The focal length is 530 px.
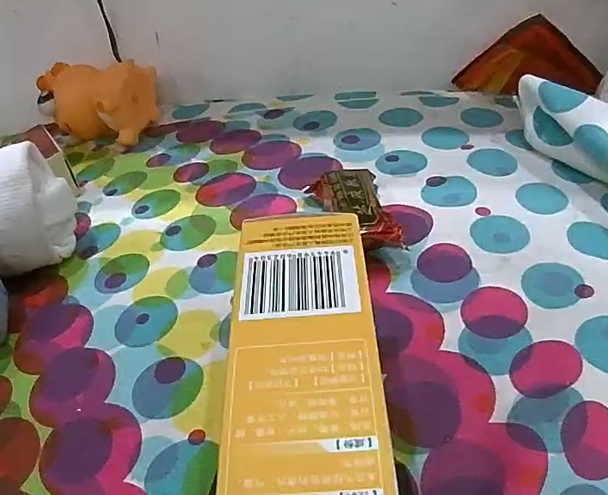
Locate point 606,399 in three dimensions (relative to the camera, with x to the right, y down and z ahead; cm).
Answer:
(9.3, 4.3, 14.0)

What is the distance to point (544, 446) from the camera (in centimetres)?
13.2

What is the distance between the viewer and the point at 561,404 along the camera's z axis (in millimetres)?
142

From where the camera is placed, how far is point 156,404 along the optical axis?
6.35 inches

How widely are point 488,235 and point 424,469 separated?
0.105m

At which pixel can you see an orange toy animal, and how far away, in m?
[99, 95], 0.296 m

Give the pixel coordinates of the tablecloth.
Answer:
(571,319)

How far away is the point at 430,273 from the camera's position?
0.193 m

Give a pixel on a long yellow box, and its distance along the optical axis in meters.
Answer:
(301,379), 0.096 meters

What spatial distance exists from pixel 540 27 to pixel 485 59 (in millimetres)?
41

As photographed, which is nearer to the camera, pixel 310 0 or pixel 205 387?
pixel 205 387

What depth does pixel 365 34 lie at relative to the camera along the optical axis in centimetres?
30.9

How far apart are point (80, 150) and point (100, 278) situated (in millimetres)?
142

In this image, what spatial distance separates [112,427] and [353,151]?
0.176m

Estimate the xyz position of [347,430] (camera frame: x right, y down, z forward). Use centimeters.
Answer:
(0.7, 3.1, 8.7)

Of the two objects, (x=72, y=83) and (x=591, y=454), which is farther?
(x=72, y=83)

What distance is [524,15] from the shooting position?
284 mm

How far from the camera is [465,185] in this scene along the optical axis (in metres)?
0.235

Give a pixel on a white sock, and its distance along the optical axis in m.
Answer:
[16,208], 0.196 m

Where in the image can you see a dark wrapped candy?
(358, 202)

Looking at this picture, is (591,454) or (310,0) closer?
(591,454)

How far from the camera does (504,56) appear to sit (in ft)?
0.956
